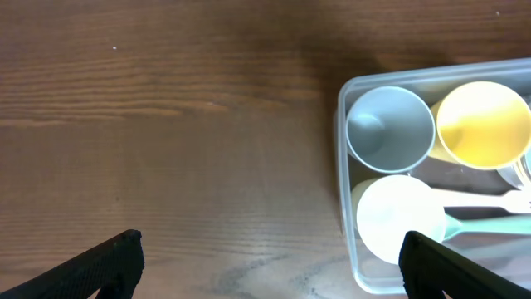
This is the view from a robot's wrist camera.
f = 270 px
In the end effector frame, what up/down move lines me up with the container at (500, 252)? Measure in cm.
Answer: 17.1cm down.
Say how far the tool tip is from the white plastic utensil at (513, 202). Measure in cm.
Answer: Approximately 34.9cm.
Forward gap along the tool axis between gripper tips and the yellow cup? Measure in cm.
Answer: Approximately 16.9cm.
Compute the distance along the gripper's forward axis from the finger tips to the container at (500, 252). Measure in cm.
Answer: Approximately 15.7cm.
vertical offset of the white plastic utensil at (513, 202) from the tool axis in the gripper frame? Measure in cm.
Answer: 11.4cm down.
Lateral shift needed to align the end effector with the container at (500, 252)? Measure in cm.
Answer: 27.2cm right.
